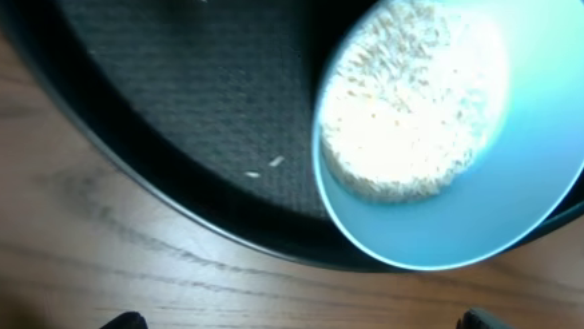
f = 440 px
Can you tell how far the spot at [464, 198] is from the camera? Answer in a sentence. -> Relative to the camera, the spot at [464, 198] sits at a depth of 8.2 inches.
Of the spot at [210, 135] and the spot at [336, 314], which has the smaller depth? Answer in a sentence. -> The spot at [210, 135] and the spot at [336, 314] differ in depth, and the closer of them is the spot at [210, 135].
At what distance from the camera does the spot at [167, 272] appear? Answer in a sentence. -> Relative to the camera, the spot at [167, 272] sits at a depth of 8.4 inches.
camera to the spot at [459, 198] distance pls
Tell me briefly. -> The spot at [459, 198] is at a depth of 8.2 inches.
